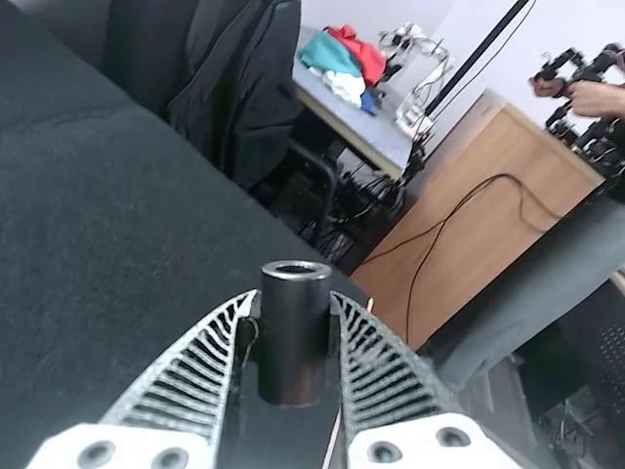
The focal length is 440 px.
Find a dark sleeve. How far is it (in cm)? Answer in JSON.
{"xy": [291, 342], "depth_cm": 12.1}
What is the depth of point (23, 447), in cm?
17.0
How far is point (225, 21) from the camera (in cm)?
59.1
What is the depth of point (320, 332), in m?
0.124
